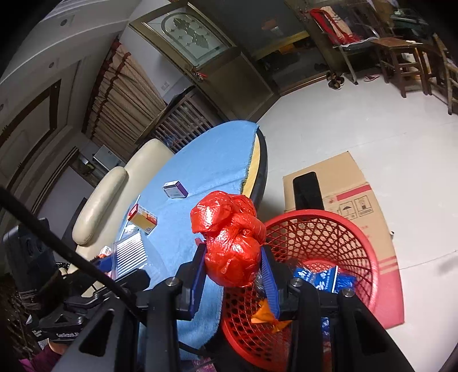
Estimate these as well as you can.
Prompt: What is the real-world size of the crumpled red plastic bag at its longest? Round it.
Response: I'd guess 3 inches.

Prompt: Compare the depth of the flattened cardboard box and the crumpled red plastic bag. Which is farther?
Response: That would be the flattened cardboard box.

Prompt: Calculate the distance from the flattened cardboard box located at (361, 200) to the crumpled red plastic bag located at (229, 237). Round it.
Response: roughly 15 inches

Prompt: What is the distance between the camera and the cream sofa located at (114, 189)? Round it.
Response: The depth is 34 inches.

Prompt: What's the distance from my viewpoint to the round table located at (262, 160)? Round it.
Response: 13 inches from the camera.

